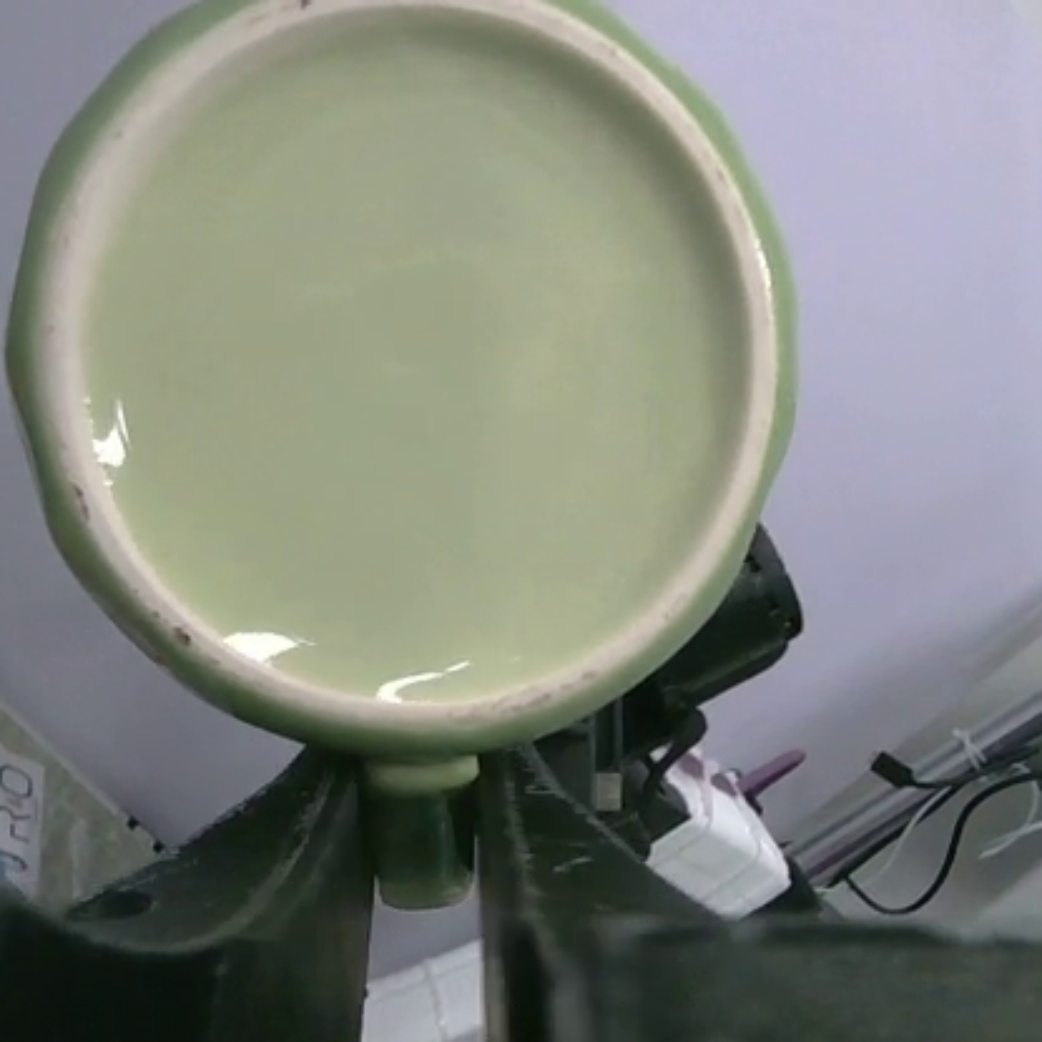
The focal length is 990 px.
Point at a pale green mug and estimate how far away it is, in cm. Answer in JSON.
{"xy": [400, 357], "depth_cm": 10.2}
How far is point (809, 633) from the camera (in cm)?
80.2
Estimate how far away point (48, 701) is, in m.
0.81
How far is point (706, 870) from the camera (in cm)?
47.9
